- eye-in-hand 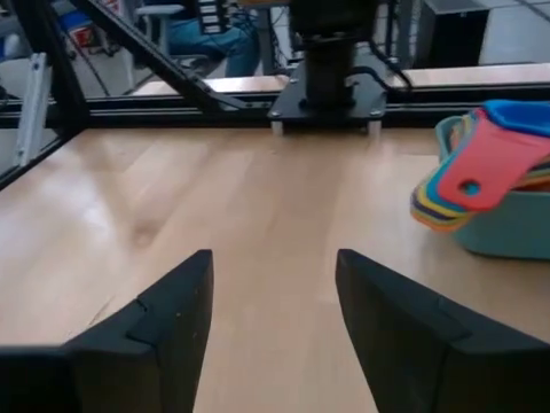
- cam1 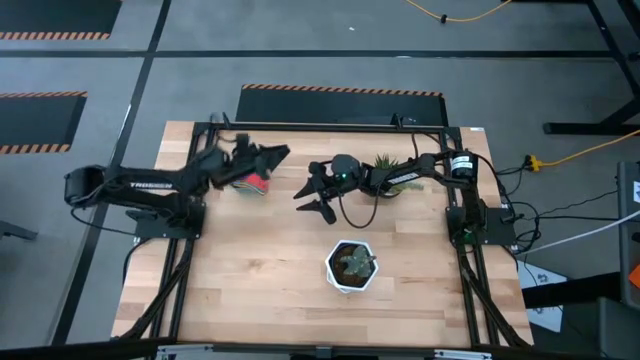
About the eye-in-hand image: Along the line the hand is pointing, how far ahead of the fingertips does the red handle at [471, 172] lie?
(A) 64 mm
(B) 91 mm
B

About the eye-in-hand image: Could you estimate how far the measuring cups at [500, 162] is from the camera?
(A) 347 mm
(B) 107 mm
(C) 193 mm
C

